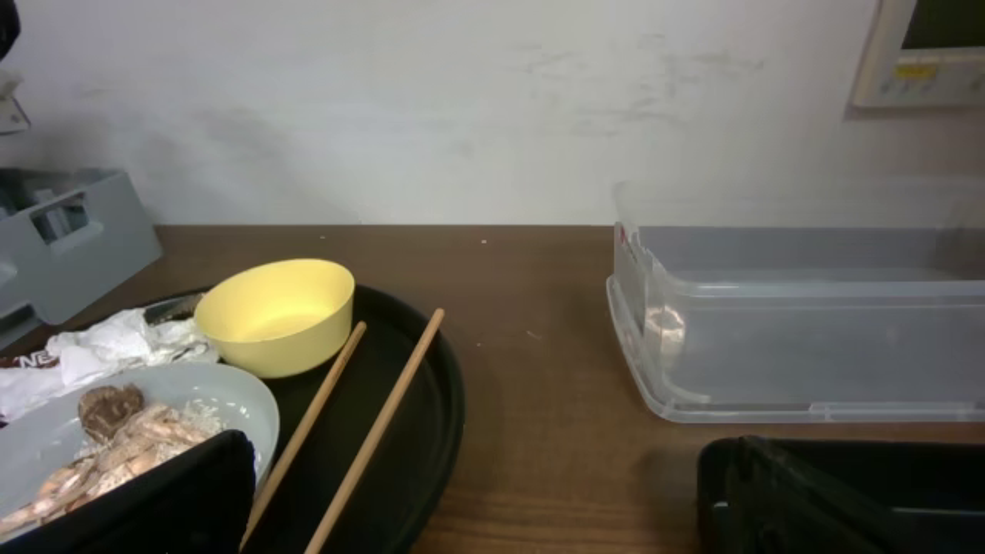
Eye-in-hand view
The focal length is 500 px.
1. Which lies nearer to the arm's fingertips, the round pale grey-white plate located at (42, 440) or the black tray located at (921, 477)?
Options: the round pale grey-white plate | the black tray
the black tray
